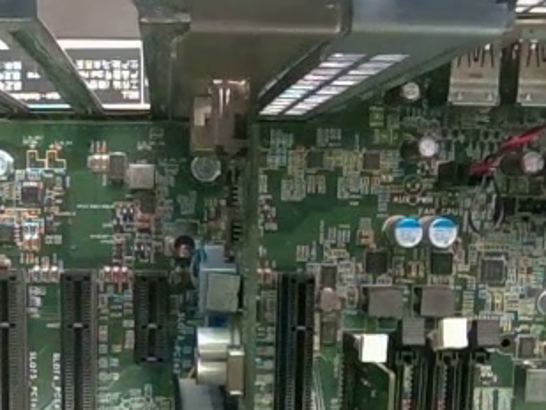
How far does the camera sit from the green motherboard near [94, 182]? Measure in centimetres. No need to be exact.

19

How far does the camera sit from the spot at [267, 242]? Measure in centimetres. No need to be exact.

20

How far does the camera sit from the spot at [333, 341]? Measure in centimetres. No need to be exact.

20

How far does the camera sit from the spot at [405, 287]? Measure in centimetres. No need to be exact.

21

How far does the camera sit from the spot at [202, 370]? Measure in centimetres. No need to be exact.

14

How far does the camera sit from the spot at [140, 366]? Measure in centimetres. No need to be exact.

19

